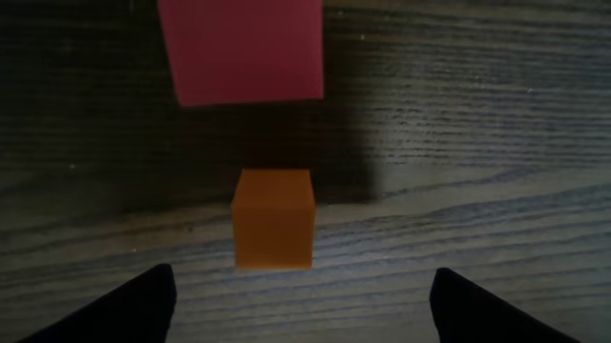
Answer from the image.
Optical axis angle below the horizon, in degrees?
65°.
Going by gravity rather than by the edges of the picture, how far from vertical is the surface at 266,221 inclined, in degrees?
87°.
